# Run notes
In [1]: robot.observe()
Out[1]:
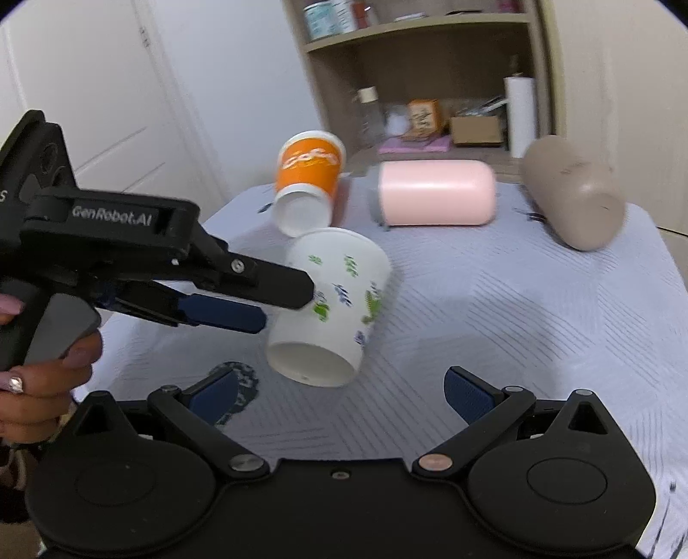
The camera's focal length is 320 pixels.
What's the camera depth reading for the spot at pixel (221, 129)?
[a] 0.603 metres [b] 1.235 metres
b
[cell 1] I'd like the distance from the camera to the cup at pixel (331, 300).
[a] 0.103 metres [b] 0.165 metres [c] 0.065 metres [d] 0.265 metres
b
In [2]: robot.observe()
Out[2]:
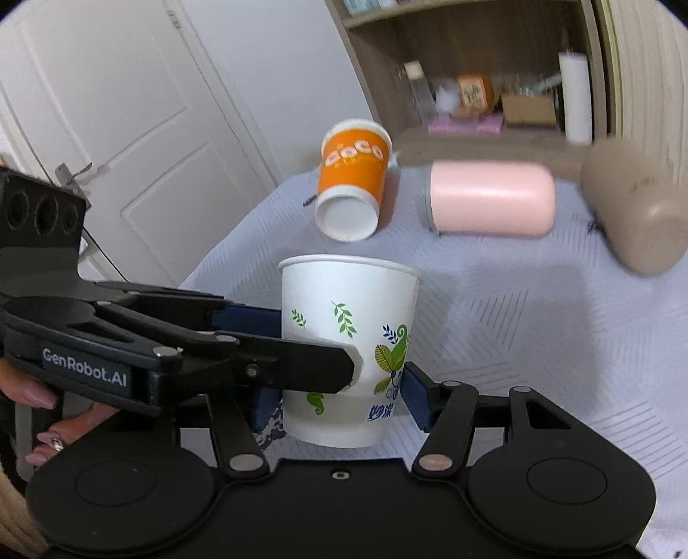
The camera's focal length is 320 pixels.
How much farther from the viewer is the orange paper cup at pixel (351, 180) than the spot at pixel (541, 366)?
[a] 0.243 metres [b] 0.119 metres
b
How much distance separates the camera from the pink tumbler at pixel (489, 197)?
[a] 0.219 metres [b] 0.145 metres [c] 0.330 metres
a
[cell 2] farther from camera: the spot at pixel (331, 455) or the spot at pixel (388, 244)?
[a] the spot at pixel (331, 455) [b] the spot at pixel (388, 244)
b
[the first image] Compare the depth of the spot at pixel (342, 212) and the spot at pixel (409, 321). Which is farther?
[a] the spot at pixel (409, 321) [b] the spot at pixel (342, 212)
b
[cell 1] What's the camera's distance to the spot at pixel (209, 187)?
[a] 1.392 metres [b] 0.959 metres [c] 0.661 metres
a
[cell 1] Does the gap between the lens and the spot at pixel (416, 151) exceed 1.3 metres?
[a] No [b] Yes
a
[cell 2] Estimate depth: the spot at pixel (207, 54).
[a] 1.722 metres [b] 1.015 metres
b
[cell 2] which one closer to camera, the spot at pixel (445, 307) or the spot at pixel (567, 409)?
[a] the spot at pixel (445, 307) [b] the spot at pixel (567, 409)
b
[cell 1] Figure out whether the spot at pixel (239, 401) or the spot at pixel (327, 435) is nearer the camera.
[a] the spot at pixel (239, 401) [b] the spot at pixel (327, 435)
b
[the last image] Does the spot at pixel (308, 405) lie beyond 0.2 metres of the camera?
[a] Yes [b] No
b
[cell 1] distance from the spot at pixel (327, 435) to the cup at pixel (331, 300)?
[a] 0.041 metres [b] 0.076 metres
b
